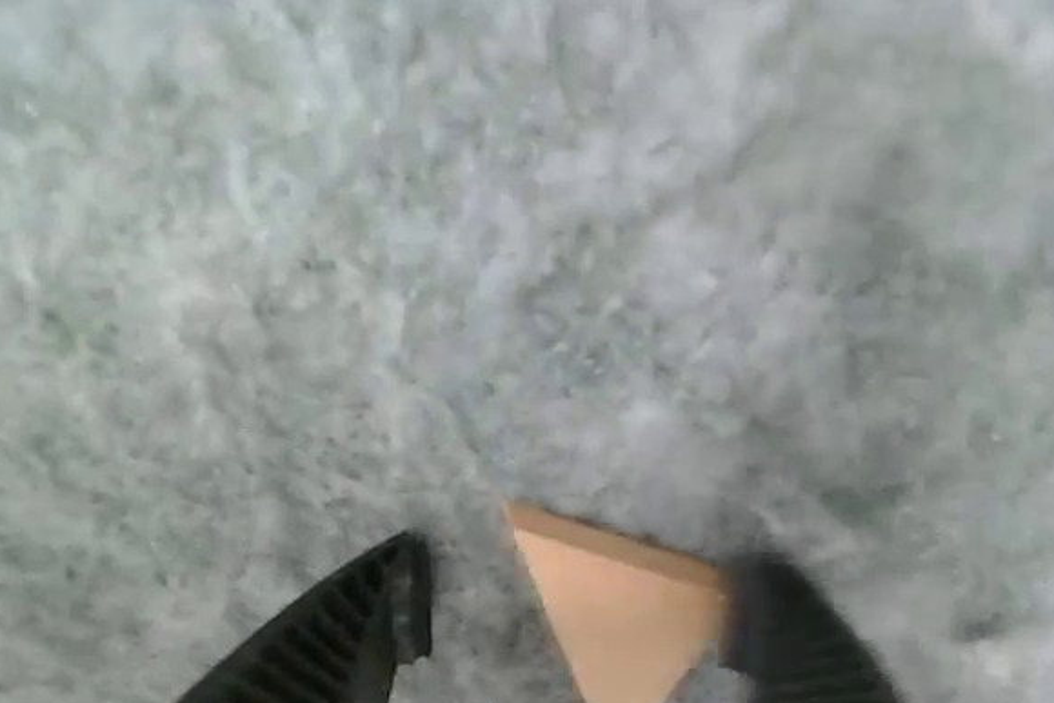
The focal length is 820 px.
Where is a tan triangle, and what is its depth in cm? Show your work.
Position in the image: (633, 607)
Opposite edges: (557, 635), (712, 567)
Span in pixels = √((712 − 557)² + (635 − 567)²) = 169 px
Actual span ≈ 2.5 cm
Depth = focal length × actual span / span in pixels = 820 × 2.5 / 169 = 12.1 cm
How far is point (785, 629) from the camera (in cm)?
10.3
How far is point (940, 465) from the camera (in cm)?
11.8
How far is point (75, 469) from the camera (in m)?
0.101
